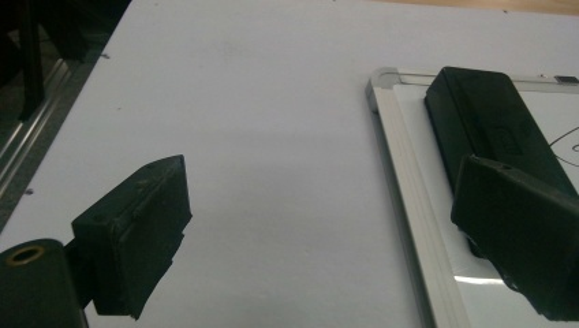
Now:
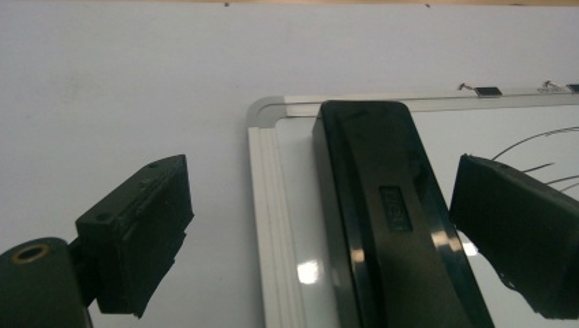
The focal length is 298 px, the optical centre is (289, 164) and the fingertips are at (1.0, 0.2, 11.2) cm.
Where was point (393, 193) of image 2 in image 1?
[505, 131]
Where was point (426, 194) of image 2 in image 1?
[531, 133]
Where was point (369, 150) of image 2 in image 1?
[484, 102]
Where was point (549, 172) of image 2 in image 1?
out of view
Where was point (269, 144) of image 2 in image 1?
[391, 100]
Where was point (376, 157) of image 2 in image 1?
[489, 107]
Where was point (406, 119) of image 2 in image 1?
[508, 84]
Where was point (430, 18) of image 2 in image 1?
[508, 22]
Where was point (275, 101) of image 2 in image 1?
[390, 71]
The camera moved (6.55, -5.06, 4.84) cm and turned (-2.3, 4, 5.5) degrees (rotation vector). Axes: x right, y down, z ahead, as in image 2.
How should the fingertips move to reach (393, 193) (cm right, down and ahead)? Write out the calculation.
Match in image 1: (505, 131)
Lens distortion: small
Corrected for the turn = (505, 131) rotated by (2.3, -4, -5.5) degrees = (472, 102)
Parallax in y = 102 - 193 = -91 px
Pixels from centre = 102 - 164 = -62 px
Depth = (focal length * move down - pixels from centre * move ahead) / parallax = (298 * (-5.06) - (-62) * 4.84) / (-91) = (-1507.88 - (-300.08)) / (-91) = -1207.8 / (-91) = 13.3 cm
Right of the camera = (x - centre x) * depth / focal length = (393 - 289) * 13.3 / 298 = 4.6 cm
Down from the camera = (y - centre y) * depth / focal length = (193 - 164) * 13.3 / 298 = 1.3 cm
From the fingertips = (right, down, depth) - fingertips = (4.6, 1.3, 13.3) - (1.0, 0.2, 11.2) = (3.6, 1.1, 2.1) cm
Between the fingers? no
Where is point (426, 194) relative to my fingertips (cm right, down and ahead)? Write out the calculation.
Match in image 1: (531, 133)
Lens distortion: small
Corrected for the turn = (531, 133) rotated by (2.3, -4, -5.5) degrees = (495, 102)
Parallax in y = 102 - 194 = -92 px
Pixels from centre = 102 - 164 = -62 px
Depth = (focal length * move down - pixels from centre * move ahead) / parallax = (298 * (-5.06) - (-62) * 4.84) / (-92) = (-1507.88 - (-300.08)) / (-92) = -1207.8 / (-92) = 13.1 cm
Right of the camera = (x - centre x) * depth / focal length = (426 - 289) * 13.1 / 298 = 6.0 cm
Down from the camera = (y - centre y) * depth / focal length = (194 - 164) * 13.1 / 298 = 1.3 cm
From the fingertips = (right, down, depth) - fingertips = (6.0, 1.3, 13.1) - (1.0, 0.2, 11.2) = (5.0, 1.1, 1.9) cm
Between the fingers? no
